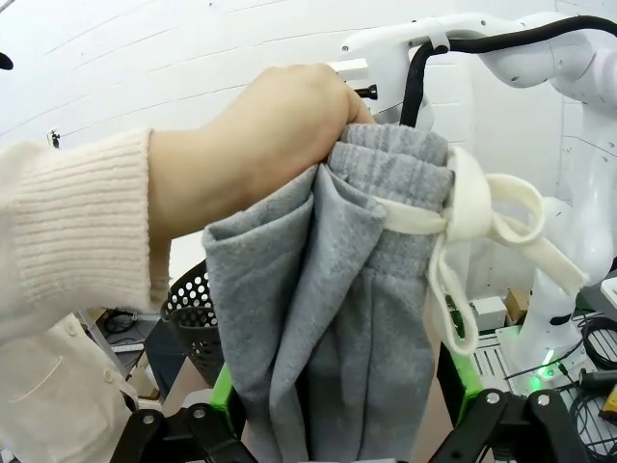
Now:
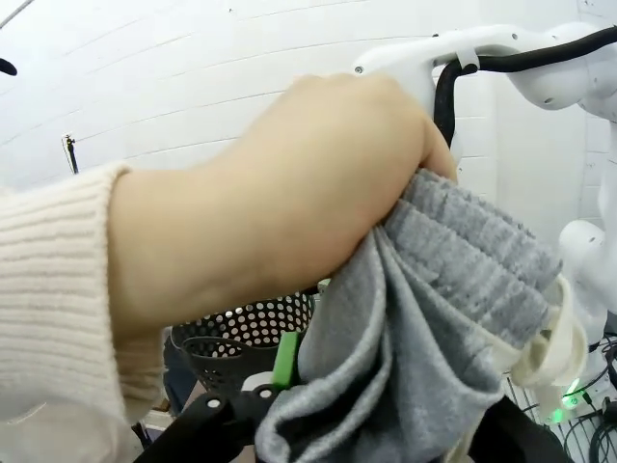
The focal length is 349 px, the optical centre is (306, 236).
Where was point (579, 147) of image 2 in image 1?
[556, 132]
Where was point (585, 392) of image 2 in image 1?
[561, 363]
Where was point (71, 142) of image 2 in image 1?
[56, 137]
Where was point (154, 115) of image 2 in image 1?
[138, 108]
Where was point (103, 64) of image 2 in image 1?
[87, 59]
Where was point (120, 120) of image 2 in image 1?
[105, 114]
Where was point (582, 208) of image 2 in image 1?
[559, 192]
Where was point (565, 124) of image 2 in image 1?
[541, 110]
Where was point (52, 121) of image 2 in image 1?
[37, 117]
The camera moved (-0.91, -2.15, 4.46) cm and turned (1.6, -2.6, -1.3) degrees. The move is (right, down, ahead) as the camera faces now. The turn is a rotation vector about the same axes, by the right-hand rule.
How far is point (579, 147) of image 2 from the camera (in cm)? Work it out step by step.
Match in image 1: (556, 132)
Lens distortion: too large to triangulate
Depth ≈ 134.1 cm
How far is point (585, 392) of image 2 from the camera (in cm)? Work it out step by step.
Match in image 1: (561, 363)
Lens distortion: too large to triangulate
Depth ≈ 53.5 cm
